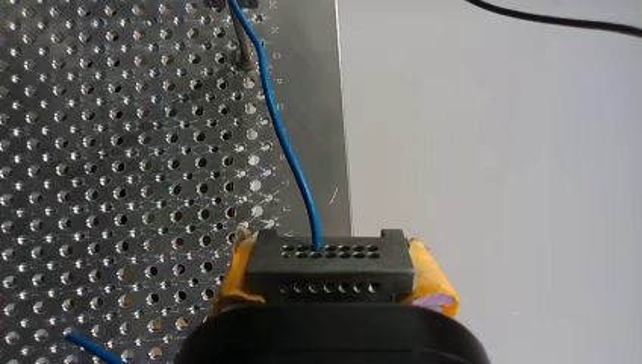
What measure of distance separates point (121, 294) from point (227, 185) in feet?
0.365

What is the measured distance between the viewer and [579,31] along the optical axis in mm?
387

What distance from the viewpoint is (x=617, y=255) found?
1.252 feet

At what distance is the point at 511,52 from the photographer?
380 millimetres

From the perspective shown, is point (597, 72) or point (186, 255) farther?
point (597, 72)

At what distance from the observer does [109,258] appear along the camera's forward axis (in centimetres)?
34.1

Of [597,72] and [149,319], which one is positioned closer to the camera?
[149,319]

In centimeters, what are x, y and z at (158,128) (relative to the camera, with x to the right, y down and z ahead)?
(-12.5, -5.1, 34.8)

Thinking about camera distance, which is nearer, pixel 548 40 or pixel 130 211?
pixel 130 211

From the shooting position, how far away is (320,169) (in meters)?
0.356

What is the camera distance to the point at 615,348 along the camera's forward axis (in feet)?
1.251

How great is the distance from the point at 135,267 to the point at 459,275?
25.0 cm

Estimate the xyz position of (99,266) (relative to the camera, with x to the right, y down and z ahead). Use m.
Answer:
(-0.165, 0.053, 0.338)

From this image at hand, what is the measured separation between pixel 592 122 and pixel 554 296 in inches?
5.85

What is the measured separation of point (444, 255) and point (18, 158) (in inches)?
13.11

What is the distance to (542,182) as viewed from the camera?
1.237ft

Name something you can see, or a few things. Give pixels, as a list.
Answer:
- black connector (330,264)
- blue cable (285,143)

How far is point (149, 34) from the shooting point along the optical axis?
35.1cm
